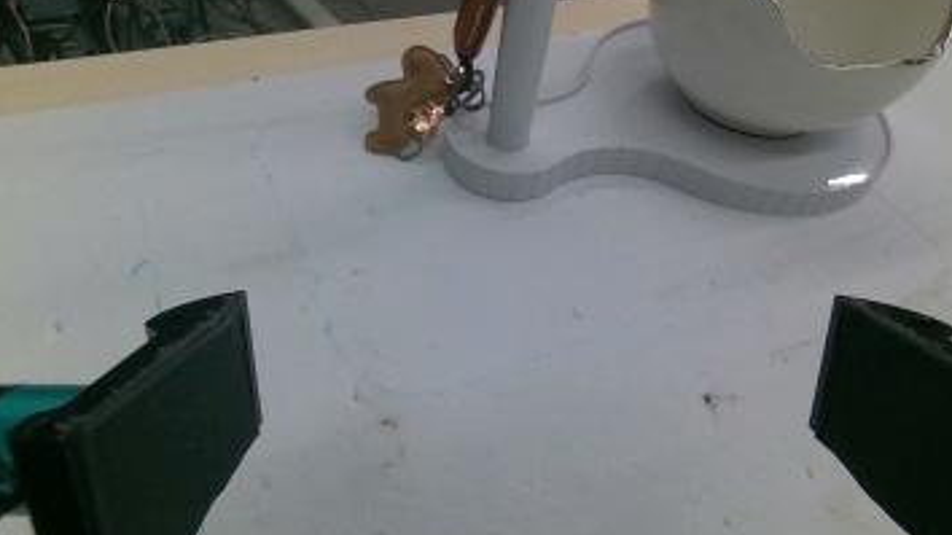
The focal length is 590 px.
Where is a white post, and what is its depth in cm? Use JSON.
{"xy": [512, 81], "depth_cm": 24.8}
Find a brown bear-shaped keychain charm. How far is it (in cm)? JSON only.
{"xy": [410, 100], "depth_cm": 27.8}
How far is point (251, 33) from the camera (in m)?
1.517
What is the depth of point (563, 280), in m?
0.241
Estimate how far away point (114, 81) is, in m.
0.325
